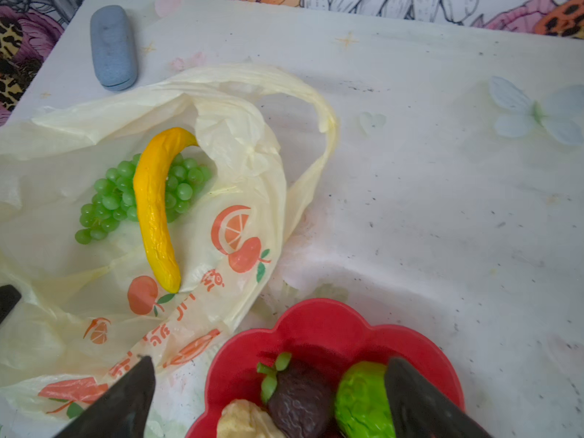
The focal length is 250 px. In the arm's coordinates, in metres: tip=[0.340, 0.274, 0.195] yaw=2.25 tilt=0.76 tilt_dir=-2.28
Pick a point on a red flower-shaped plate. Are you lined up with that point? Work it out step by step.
Red flower-shaped plate: at (320, 330)
Going straight down, the gripper lands at: (294, 333)
Gap right in the image ≈ 0.025 m
Gap up in the image ≈ 0.002 m
Image right, in the arm's axes = (cos(yaw), sin(yaw)) = (cos(2.25), sin(2.25)) = (-0.628, 0.778)
Image up, in the arm's axes = (-sin(yaw), cos(yaw)) = (-0.778, -0.628)
Move = gap right × image right + gap up × image up = 0.025 × (-0.628, 0.778) + 0.002 × (-0.778, -0.628) = (-0.017, 0.018) m
Target = tip + move = (0.340, 0.274) + (-0.017, 0.018) = (0.323, 0.292) m
Length of the move = √((-0.017)² + 0.018²) = 0.025 m
Lined up (within 0.02 m)? 0.025 ≥ 0.02, so no
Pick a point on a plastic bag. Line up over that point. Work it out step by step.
Plastic bag: at (8, 189)
Going straight down, the gripper lands at: (294, 333)
Gap right in the image ≈ -0.264 m
Gap up in the image ≈ 0.126 m
Image right, in the arm's axes = (cos(yaw), sin(yaw)) = (cos(2.25), sin(2.25)) = (-0.628, 0.778)
Image up, in the arm's axes = (-sin(yaw), cos(yaw)) = (-0.778, -0.628)
Move = gap right × image right + gap up × image up = -0.264 × (-0.628, 0.778) + 0.126 × (-0.778, -0.628) = (0.068, -0.285) m
Target = tip + move = (0.340, 0.274) + (0.068, -0.285) = (0.408, -0.011) m
Length of the move = √(0.068² + (-0.285)²) = 0.293 m
Lined up already (within 0.02 m)? 0.293 ≥ 0.02, so no
